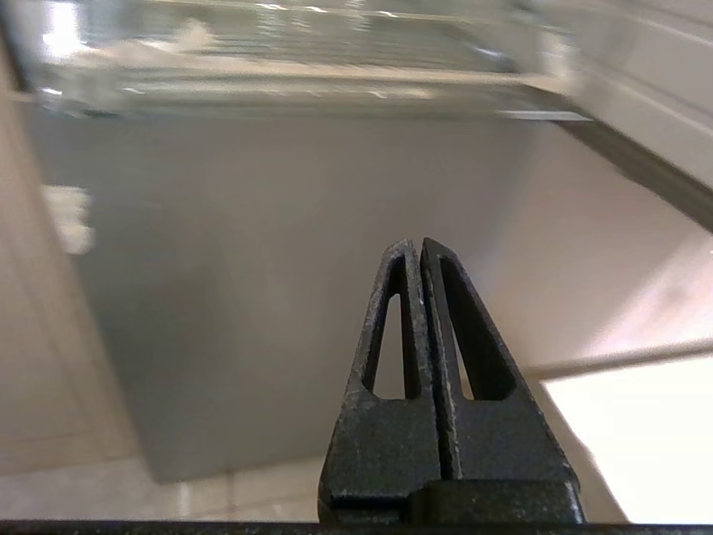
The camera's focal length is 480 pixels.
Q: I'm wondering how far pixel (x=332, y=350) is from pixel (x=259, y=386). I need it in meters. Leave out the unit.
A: 0.145
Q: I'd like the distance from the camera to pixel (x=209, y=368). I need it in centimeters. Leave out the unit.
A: 78.7
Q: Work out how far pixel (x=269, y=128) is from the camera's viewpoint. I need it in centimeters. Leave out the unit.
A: 56.8
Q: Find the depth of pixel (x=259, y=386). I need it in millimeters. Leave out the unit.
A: 844
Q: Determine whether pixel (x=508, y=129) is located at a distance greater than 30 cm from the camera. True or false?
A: True
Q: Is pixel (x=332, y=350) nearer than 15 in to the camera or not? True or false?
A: False
